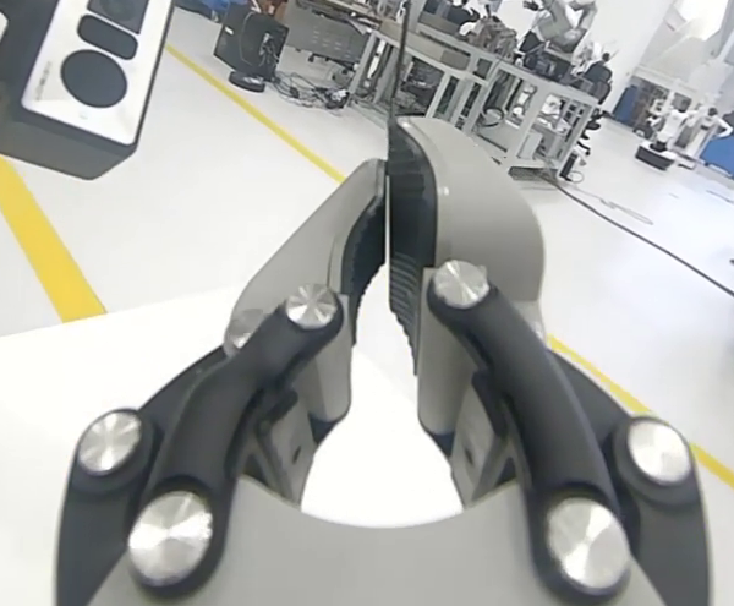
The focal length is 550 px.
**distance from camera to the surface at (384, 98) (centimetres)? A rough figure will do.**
419 cm

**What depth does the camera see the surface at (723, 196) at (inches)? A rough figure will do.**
234 in

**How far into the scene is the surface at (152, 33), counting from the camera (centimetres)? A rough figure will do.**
16 cm

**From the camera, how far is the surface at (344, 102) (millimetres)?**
3881 mm

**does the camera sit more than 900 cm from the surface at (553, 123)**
no

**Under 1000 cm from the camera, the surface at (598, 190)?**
yes

